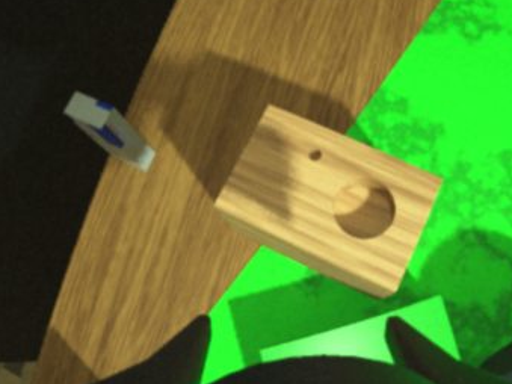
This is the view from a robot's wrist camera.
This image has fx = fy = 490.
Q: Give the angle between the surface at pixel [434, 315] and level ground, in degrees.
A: 0
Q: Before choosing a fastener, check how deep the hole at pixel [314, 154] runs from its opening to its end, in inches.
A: 0.2
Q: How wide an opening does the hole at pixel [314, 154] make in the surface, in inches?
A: 0.2
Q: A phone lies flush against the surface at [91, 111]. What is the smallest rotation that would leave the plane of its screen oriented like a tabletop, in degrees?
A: 0
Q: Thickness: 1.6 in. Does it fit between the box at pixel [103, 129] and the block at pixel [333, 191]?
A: Yes.
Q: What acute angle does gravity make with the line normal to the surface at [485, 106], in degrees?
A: 0
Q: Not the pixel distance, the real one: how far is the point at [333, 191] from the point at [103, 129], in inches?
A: 4.4
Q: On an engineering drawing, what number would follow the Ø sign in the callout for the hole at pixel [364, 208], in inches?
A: 1.0
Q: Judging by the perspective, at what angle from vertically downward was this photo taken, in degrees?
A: 18
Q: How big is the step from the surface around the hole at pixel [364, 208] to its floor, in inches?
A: 0.6
